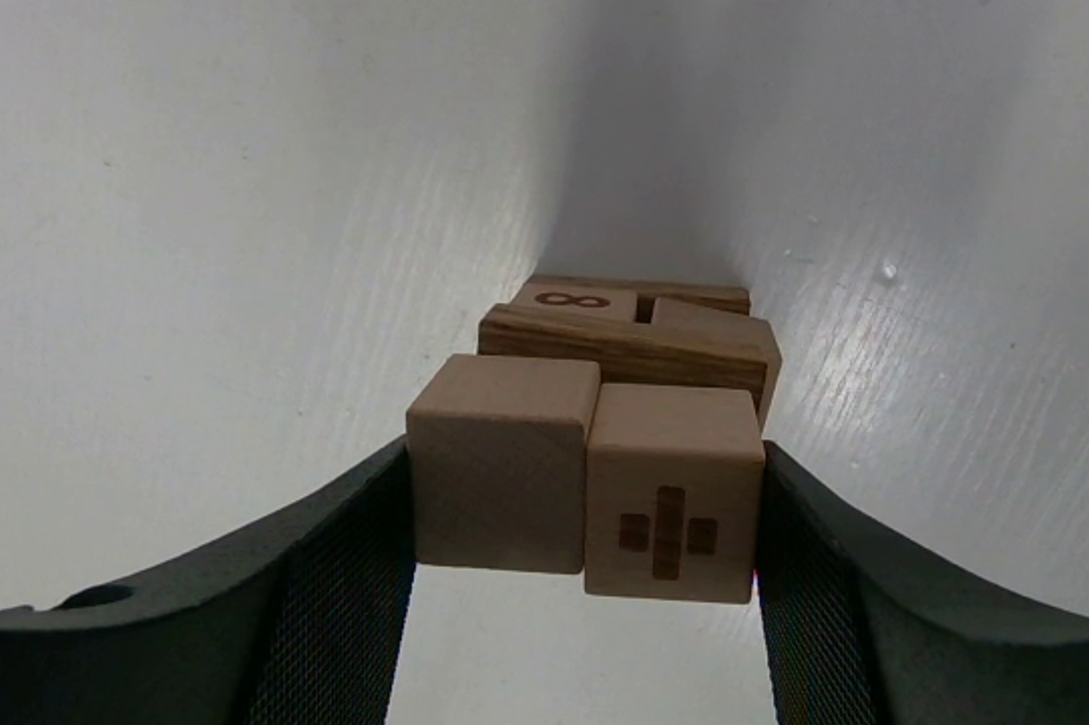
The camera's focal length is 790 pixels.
width of the plain cube in scene = 1.2 in
the cross range from camera = 5.2 in
